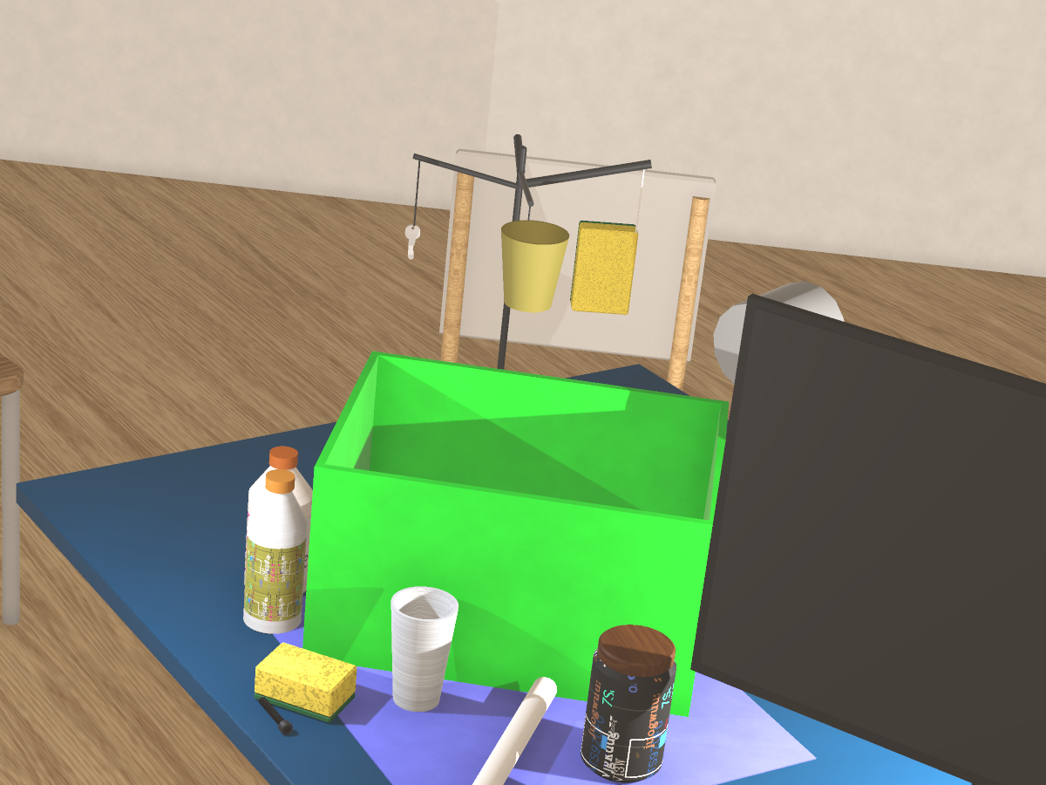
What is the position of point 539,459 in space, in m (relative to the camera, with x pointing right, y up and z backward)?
(0.019, -0.075, -2.356)

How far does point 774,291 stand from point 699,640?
1.756 feet

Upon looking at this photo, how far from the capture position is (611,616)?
209.0cm

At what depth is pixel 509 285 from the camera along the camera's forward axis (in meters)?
2.40

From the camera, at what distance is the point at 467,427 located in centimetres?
235.1

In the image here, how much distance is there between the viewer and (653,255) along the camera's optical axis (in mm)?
3413

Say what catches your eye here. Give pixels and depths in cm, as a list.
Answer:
- bolt (275, 716): 204.1 cm

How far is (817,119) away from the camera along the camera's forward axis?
5.49m

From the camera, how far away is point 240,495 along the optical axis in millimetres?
2468

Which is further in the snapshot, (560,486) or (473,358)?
(473,358)

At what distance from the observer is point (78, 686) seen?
3.39m

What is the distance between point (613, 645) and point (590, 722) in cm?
8.3

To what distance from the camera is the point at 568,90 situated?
549.1 centimetres

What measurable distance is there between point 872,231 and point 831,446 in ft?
12.73

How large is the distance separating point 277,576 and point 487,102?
348.9cm

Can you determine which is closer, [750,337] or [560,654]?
[750,337]

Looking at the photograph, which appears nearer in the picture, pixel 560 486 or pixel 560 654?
pixel 560 654

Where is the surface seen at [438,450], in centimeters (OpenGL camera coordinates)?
(-9.6, -6.5, -236.7)
